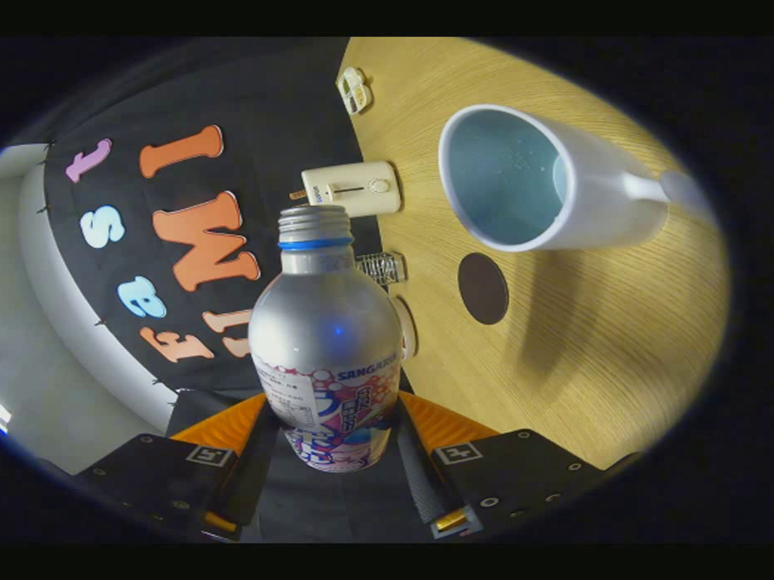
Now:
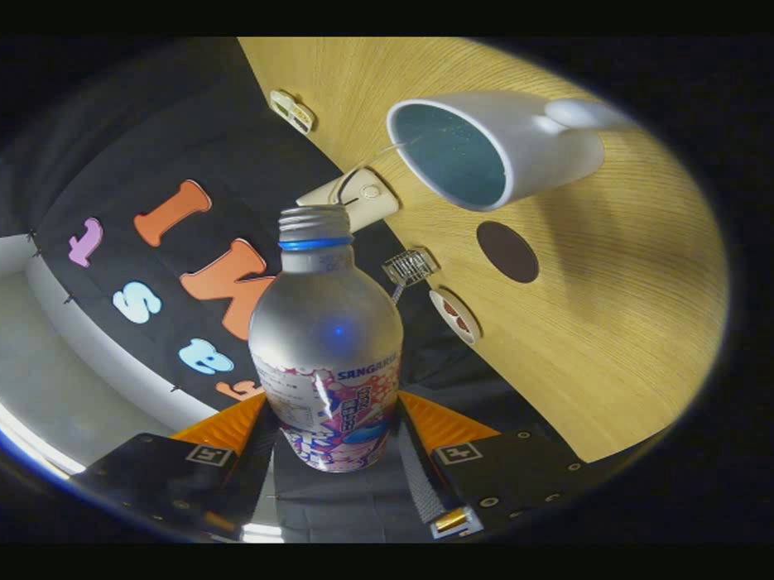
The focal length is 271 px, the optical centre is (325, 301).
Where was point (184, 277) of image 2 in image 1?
[157, 214]
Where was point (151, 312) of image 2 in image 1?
[110, 239]
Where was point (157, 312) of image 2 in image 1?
[116, 240]
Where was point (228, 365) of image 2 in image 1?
[161, 311]
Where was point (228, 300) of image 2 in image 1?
[189, 247]
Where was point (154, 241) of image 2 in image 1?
[149, 173]
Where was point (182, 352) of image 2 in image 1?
[122, 287]
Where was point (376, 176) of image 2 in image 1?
[393, 173]
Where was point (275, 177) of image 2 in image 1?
[290, 145]
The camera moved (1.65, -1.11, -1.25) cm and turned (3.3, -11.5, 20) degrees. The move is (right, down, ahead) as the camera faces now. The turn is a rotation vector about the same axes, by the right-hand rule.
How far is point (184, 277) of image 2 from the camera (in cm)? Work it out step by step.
Match in image 1: (157, 214)
Lens distortion: too large to triangulate
Estimated depth: about 83.9 cm
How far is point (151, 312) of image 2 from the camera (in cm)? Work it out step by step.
Match in image 1: (110, 239)
Lens distortion: too large to triangulate
Estimated depth: about 88.9 cm
